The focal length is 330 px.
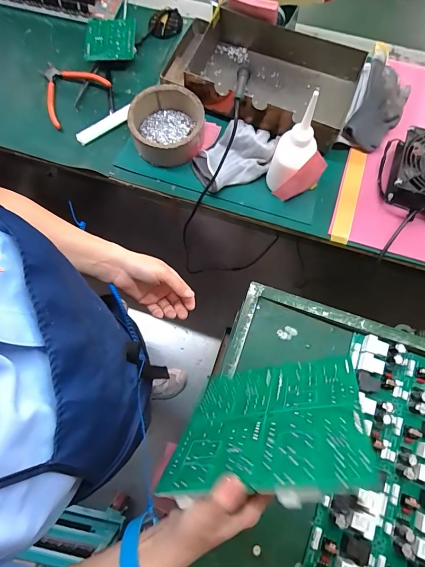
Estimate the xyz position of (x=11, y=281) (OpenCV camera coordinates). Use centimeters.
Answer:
(-14.9, -0.1, 24.7)

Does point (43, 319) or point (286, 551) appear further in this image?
point (286, 551)

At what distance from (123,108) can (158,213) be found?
2.512 ft

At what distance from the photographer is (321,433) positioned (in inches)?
11.46

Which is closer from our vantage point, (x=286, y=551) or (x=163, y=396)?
(x=286, y=551)

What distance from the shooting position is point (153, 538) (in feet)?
0.977

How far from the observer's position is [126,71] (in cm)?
62.8

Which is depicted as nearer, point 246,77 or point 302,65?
point 246,77

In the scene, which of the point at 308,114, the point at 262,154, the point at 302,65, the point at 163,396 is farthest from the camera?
the point at 163,396

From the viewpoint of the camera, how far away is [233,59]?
0.628 meters

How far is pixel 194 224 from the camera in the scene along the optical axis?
4.285 feet

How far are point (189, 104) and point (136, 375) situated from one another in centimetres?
45.3

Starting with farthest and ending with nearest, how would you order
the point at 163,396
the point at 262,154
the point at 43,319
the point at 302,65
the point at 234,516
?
1. the point at 163,396
2. the point at 302,65
3. the point at 262,154
4. the point at 234,516
5. the point at 43,319

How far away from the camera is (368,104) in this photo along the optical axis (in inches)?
21.60

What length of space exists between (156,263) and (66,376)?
0.208 metres

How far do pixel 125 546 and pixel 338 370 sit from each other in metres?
0.273

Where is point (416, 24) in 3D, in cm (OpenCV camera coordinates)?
(42.9, -54.3, 70.0)

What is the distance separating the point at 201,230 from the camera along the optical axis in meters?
1.310

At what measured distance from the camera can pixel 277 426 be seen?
31.5cm

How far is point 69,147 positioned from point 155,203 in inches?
30.57

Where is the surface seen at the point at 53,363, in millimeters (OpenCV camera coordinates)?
(-114, 58, 239)

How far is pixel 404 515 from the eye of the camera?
474 millimetres

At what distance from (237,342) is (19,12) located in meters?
0.770
